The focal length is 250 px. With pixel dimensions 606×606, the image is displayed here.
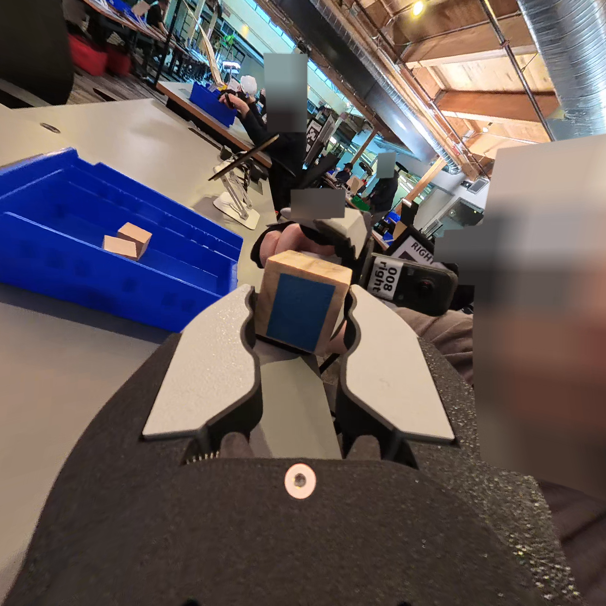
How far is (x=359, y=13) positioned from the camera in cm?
432.4

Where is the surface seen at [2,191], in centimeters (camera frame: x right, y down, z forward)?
(-31.8, -11.8, 27.0)

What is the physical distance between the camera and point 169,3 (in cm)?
445.7

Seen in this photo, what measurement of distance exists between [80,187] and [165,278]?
0.26m

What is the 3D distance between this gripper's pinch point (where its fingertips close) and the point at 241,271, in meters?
0.51

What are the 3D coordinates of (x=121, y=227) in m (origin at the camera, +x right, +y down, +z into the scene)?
(-0.290, -0.121, 0.405)

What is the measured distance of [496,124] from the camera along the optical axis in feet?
15.82

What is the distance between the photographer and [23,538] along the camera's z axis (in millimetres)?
178

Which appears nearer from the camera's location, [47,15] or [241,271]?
[241,271]

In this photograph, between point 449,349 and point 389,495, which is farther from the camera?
point 449,349

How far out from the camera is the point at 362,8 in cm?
420.7

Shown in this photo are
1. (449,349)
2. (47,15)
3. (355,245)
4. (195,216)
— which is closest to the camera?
(355,245)

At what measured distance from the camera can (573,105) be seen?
2209 mm

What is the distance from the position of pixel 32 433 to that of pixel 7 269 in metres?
0.18

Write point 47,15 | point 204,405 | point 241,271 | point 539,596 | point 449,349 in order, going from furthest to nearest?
point 47,15
point 241,271
point 449,349
point 204,405
point 539,596

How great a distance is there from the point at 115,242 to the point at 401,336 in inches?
16.96

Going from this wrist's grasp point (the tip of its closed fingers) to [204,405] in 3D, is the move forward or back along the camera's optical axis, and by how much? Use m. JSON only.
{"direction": "back", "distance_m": 0.077}

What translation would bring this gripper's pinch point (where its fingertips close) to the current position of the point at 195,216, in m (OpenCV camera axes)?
(-0.195, -0.151, 0.319)

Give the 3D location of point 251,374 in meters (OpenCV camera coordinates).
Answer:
(-0.016, 0.022, 0.076)

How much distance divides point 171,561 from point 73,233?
506 mm

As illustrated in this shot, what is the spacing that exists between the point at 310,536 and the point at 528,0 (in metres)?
3.07

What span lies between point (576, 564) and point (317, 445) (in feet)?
0.92

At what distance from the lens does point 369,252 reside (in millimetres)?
241

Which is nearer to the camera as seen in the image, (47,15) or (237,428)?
(237,428)

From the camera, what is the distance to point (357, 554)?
41mm

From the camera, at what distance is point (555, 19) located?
68.09 inches

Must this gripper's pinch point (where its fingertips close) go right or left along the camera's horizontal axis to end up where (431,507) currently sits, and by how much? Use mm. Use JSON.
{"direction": "right", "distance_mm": 24}
